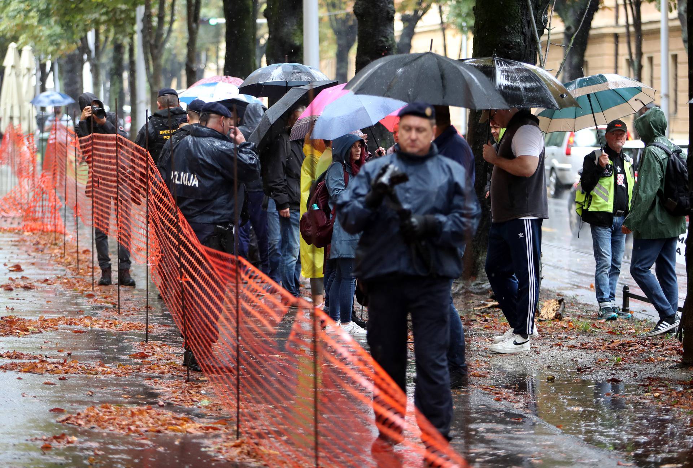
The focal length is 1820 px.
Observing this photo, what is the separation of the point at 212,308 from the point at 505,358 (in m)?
2.70

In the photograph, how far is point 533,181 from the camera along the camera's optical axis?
46.5ft

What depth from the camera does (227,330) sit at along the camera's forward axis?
42.7ft

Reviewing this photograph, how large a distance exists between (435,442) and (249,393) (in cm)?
264

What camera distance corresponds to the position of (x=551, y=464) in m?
9.26

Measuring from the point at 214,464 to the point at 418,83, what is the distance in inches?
128

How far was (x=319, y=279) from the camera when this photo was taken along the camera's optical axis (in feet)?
58.3

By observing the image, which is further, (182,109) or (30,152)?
(30,152)

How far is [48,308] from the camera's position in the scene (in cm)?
1767

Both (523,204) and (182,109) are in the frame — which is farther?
(182,109)

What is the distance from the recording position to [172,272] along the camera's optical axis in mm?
14734

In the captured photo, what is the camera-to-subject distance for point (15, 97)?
50.2 metres

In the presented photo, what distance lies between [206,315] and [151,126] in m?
6.56

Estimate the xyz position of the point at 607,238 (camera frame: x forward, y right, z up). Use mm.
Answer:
(18453, 2646, -49)

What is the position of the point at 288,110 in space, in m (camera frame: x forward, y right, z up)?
(17.45, -0.56, 1.18)

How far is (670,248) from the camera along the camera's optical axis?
16.6 metres

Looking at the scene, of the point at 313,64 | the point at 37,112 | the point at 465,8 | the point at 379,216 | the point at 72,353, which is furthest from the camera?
the point at 37,112

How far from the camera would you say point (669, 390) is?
12.3 m

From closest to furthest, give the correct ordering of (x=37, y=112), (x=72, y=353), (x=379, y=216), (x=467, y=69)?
1. (x=379, y=216)
2. (x=467, y=69)
3. (x=72, y=353)
4. (x=37, y=112)

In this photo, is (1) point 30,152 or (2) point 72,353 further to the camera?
(1) point 30,152

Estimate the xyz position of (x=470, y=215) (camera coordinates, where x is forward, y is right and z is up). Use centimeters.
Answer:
(915, 62, 9)

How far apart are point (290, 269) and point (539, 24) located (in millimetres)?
3662

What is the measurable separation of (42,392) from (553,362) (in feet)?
14.9
